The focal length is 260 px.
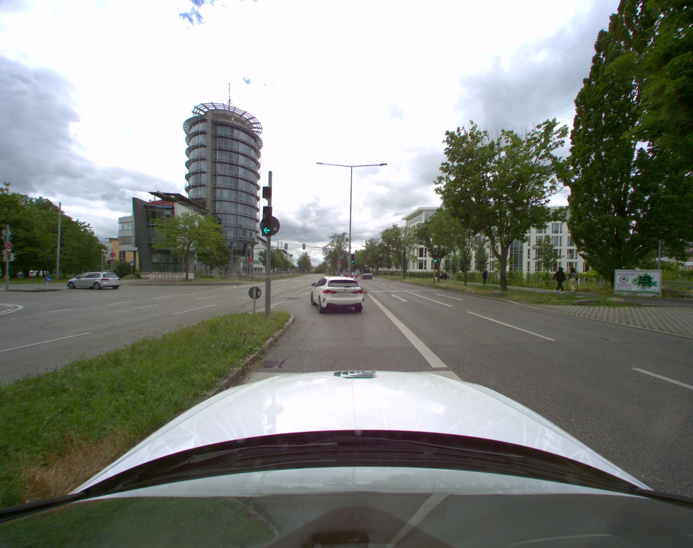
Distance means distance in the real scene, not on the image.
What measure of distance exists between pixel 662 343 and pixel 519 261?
7093 centimetres

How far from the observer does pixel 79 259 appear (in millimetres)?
35327

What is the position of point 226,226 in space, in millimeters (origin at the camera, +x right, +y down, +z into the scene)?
(-34446, -12506, 71339)

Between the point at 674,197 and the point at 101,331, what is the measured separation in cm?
2609

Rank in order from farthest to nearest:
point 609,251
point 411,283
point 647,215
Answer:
1. point 411,283
2. point 609,251
3. point 647,215

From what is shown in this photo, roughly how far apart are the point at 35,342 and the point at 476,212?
69.5 ft

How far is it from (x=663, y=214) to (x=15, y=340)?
1063 inches

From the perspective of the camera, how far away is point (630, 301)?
11.5 metres

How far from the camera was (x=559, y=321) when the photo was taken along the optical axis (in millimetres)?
8013

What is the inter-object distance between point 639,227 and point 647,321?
464 inches

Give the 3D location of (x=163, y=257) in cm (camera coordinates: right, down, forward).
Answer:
(-4319, -352, 5952)

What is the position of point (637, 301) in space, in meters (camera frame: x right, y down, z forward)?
(12.67, 1.29, 11.48)

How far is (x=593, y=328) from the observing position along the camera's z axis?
6994 millimetres

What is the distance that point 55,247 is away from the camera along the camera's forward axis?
3503cm

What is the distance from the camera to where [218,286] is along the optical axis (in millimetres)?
32460

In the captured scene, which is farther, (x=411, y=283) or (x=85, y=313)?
(x=411, y=283)

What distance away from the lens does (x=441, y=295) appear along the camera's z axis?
17496 mm

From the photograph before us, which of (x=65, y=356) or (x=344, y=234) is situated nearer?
(x=65, y=356)

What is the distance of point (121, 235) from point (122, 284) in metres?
55.3

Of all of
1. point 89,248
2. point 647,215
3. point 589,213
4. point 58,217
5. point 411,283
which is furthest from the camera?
point 58,217

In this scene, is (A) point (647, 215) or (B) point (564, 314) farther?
(A) point (647, 215)

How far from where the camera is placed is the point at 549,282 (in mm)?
20763

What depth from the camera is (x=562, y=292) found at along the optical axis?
16.5 metres
